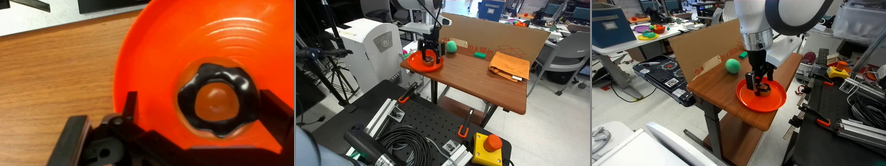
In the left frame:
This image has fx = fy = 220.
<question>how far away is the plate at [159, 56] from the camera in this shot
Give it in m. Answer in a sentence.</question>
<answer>Measured from the camera, the plate at [159, 56] is 0.179 m away.</answer>
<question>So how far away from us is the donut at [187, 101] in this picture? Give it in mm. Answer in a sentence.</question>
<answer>In this image, the depth of the donut at [187, 101] is roughly 156 mm.</answer>
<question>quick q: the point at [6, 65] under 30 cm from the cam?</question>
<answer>Yes.</answer>
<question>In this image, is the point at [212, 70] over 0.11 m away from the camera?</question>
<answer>Yes.</answer>
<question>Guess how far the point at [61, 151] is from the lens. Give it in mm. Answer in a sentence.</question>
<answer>The point at [61, 151] is at a depth of 96 mm.</answer>
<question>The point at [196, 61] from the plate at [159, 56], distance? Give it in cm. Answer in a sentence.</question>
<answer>A string stretched from the point at [196, 61] to the plate at [159, 56] would measure 3.1 cm.</answer>
